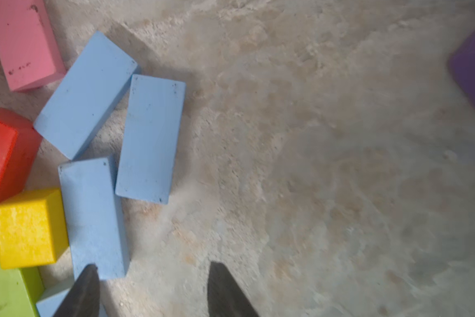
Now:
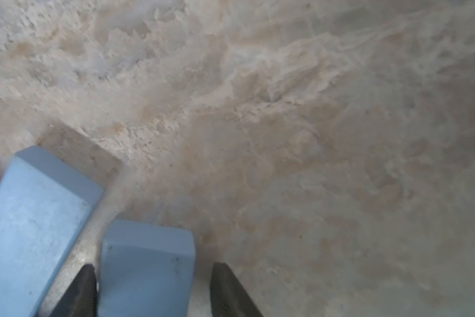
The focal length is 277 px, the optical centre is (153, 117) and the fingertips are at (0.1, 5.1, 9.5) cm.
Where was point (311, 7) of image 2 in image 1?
out of view
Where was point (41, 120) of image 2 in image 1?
[100, 17]
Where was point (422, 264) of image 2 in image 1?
[331, 110]
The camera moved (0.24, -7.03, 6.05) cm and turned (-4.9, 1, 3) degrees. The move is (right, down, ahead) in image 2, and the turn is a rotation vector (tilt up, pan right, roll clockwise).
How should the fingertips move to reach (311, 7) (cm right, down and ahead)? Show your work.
Match in image 1: out of view, so can't triangulate
Depth by eye ≈ 9.2 cm
Right of the camera ≈ 5.3 cm
Down from the camera ≈ -3.4 cm
From the fingertips = (right, down, depth) − fingertips = (5.3, -3.4, 9.2) − (0.1, 5.1, 9.5) = (5.2, -8.5, -0.3) cm
Between the fingers? no
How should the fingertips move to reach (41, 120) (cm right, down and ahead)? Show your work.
Match in image 1: (100, 17)
Lens distortion: small, but non-square pixels can throw off triangulation
Depth by eye ≈ 10.2 cm
Right of the camera = (x − centre x) × depth ÷ focal length = (41 − 153) × 10.2 ÷ 277 = -4.1 cm
Down from the camera = (y − centre y) × depth ÷ focal length = (120 − 117) × 10.2 ÷ 277 = 0.1 cm
From the fingertips = (right, down, depth) − fingertips = (-4.1, 0.1, 10.2) − (0.1, 5.1, 9.5) = (-4.2, -5.0, 0.7) cm
Between the fingers? no
